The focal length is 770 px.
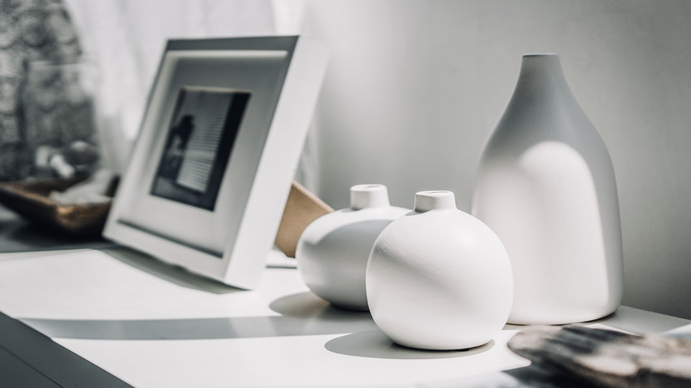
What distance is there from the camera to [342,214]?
0.80 metres

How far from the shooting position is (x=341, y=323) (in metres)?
0.75

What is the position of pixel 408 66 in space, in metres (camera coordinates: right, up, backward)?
(0.08, 0.17, -1.03)

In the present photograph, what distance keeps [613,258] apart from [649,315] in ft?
0.30

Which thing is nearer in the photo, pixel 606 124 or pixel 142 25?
pixel 606 124

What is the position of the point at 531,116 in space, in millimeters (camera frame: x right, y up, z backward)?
(168, 70, -697)

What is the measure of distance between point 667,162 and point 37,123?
49.8 inches

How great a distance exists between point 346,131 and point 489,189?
1.57ft

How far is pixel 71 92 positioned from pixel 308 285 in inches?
38.5

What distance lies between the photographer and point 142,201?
1153 millimetres

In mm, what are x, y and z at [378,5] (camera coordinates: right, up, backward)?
(46, 261, -1067)

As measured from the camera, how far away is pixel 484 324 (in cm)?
62

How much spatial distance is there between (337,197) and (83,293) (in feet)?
1.43

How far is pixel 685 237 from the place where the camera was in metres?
0.73

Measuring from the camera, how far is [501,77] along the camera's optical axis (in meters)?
0.89

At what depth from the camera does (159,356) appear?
0.66m

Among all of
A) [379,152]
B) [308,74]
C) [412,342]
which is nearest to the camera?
[412,342]

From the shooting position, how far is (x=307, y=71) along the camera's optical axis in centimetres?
93

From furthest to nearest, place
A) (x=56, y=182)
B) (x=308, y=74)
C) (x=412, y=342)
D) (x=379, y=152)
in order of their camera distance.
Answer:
(x=56, y=182)
(x=379, y=152)
(x=308, y=74)
(x=412, y=342)

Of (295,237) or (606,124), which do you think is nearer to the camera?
(606,124)

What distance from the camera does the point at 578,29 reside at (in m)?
0.80

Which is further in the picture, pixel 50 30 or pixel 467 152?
pixel 50 30

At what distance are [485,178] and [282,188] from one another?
0.29 meters
